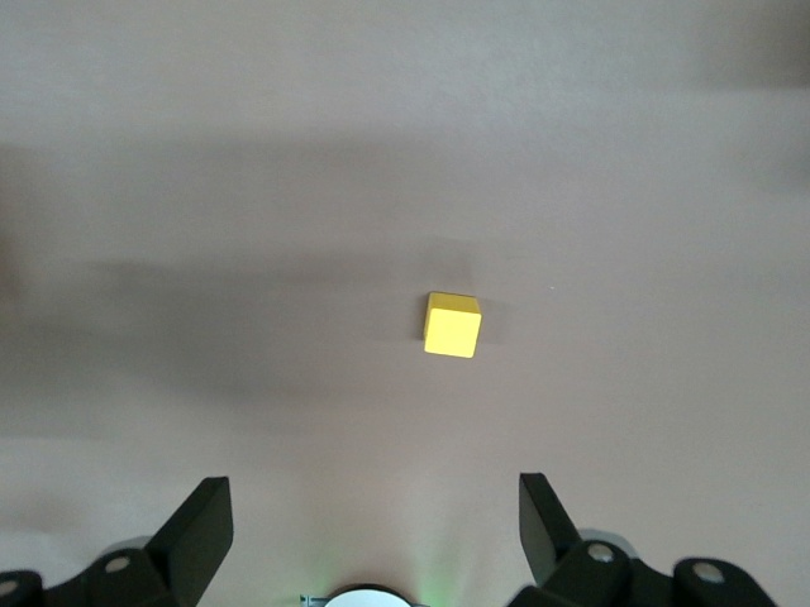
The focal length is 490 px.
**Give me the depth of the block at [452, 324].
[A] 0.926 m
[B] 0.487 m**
[B] 0.487 m

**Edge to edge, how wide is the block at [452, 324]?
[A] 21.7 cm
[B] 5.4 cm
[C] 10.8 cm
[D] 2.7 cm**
[B] 5.4 cm

